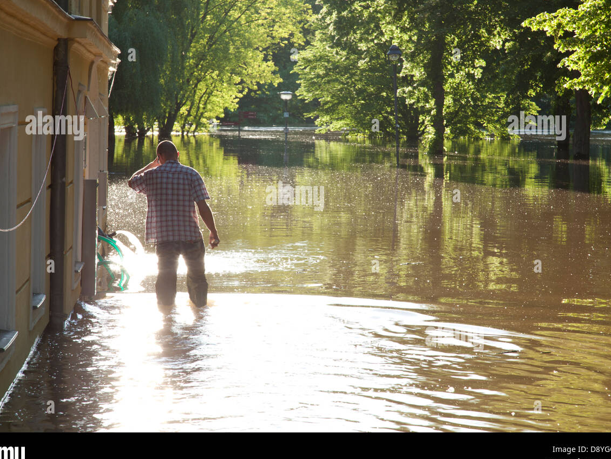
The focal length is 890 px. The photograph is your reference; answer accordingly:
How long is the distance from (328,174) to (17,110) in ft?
68.8

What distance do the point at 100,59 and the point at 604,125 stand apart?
1696 inches

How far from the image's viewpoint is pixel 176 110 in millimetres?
49456

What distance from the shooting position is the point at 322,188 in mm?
22311

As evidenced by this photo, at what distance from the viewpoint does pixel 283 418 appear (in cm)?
525

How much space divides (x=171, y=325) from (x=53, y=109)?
2.15 meters

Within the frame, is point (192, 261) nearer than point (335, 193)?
Yes

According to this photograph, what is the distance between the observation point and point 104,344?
7127 millimetres

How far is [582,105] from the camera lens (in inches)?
1385

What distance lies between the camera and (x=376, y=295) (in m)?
9.67

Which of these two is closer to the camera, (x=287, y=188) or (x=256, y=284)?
(x=256, y=284)

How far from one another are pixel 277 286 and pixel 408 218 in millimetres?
6848

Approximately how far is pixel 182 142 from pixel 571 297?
42.0 m

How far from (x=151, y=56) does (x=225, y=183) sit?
9115 mm

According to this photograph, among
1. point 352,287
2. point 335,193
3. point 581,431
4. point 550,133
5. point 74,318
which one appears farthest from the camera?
point 550,133

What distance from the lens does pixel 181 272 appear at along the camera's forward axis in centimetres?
1138

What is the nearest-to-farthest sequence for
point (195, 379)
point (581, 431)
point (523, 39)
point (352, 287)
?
point (581, 431), point (195, 379), point (352, 287), point (523, 39)

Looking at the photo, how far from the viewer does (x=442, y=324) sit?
8.05m

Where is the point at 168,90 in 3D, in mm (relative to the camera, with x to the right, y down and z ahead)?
(-5206, -5247, 33677)

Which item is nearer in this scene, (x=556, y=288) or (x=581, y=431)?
(x=581, y=431)

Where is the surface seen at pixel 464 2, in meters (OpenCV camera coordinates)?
(5.90, -8.42, 33.22)

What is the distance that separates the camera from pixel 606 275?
1104 centimetres

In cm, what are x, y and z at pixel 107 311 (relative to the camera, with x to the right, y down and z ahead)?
(-189, 79, 850)
